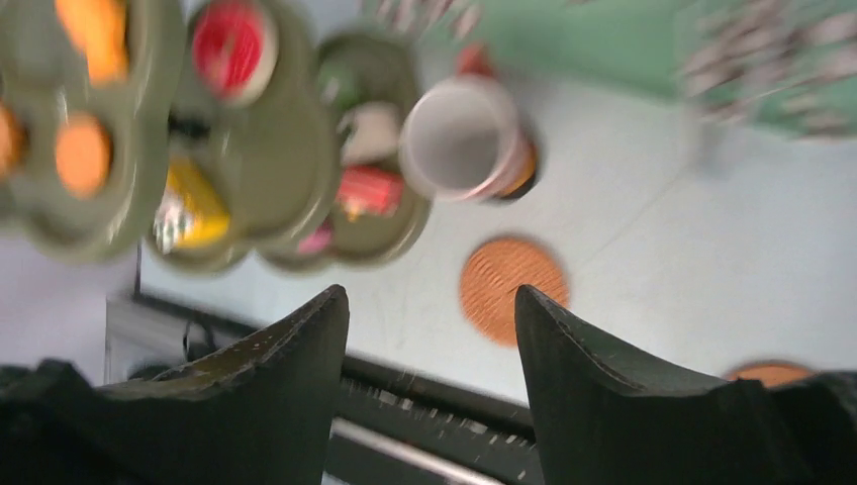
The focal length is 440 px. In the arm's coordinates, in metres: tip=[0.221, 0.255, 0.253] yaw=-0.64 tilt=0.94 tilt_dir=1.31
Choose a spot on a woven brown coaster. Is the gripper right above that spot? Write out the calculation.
Woven brown coaster: at (509, 263)
Going straight down, the gripper lands at: (565, 253)
Gap right in the image ≈ -0.048 m
Gap up in the image ≈ -0.009 m
Image right, in the arm's axes = (cos(yaw), sin(yaw)) = (cos(-0.64), sin(-0.64)) = (0.802, -0.597)
Image up, in the arm's axes = (-sin(yaw), cos(yaw)) = (0.597, 0.802)
Move = gap right * image right + gap up * image up = -0.048 * (0.802, -0.597) + (-0.009) * (0.597, 0.802) = (-0.044, 0.021) m
New position = tip + move = (0.221, 0.255) + (-0.044, 0.021) = (0.177, 0.276) m
Length of the move = sqrt((-0.044)^2 + 0.021^2) = 0.049 m
Lined up (within 0.02 m)? 0.049 >= 0.02, so no
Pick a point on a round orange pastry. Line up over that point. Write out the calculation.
Round orange pastry: at (84, 147)
Going straight down, the gripper lands at: (565, 253)
Gap right in the image ≈ -0.210 m
Gap up in the image ≈ 0.069 m
Image right, in the arm's axes = (cos(yaw), sin(yaw)) = (cos(-0.64), sin(-0.64)) = (0.802, -0.597)
Image up, in the arm's axes = (-sin(yaw), cos(yaw)) = (0.597, 0.802)
Move = gap right * image right + gap up * image up = -0.210 * (0.802, -0.597) + 0.069 * (0.597, 0.802) = (-0.127, 0.181) m
New position = tip + move = (0.221, 0.255) + (-0.127, 0.181) = (0.094, 0.436) m
Length of the move = sqrt((-0.127)^2 + 0.181^2) = 0.221 m
Lined up already (within 0.02 m)? 0.221 >= 0.02, so no
